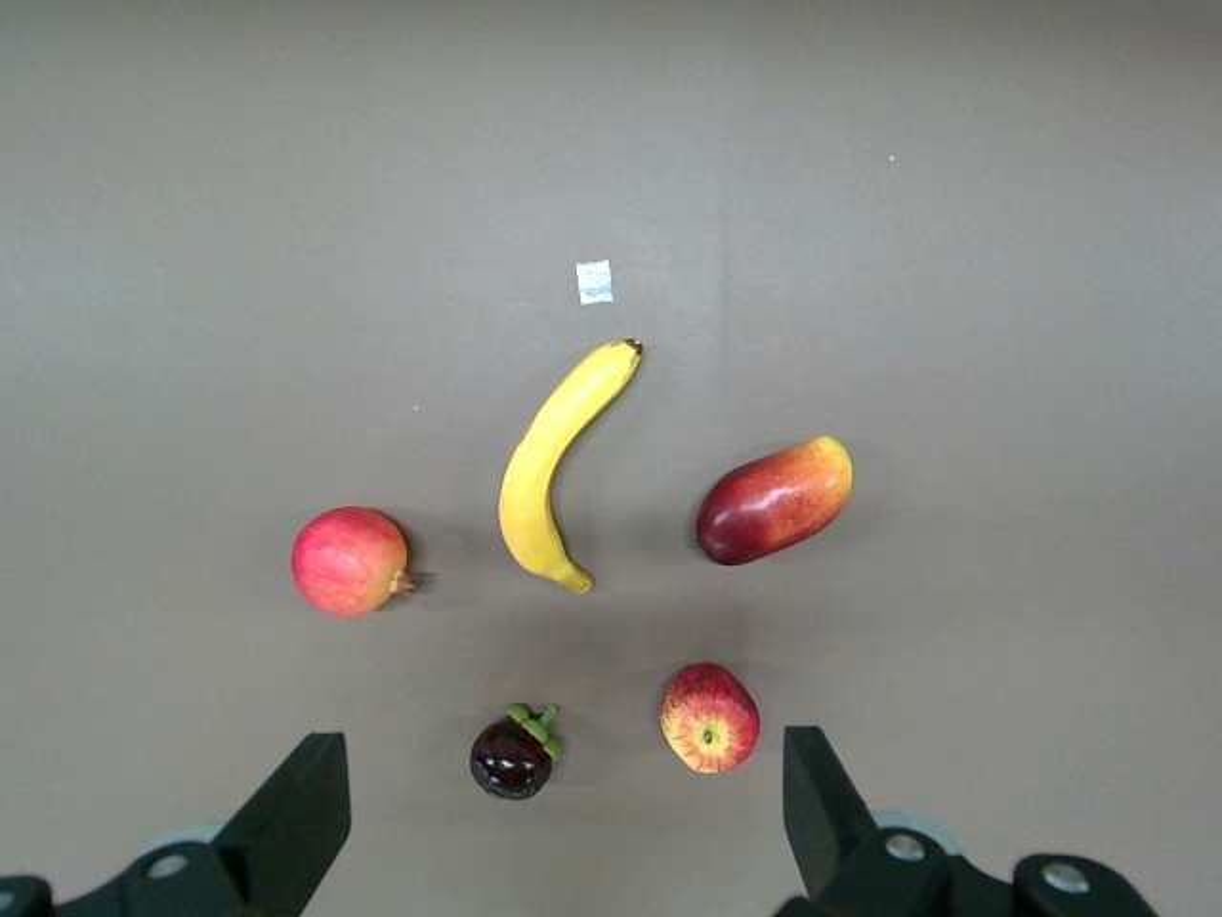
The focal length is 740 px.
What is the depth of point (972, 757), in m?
0.58
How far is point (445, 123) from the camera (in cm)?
52.2
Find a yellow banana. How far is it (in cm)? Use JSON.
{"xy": [547, 467], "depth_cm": 52.3}
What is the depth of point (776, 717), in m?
0.58
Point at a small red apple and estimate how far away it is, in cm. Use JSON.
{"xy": [711, 719], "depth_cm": 51.1}
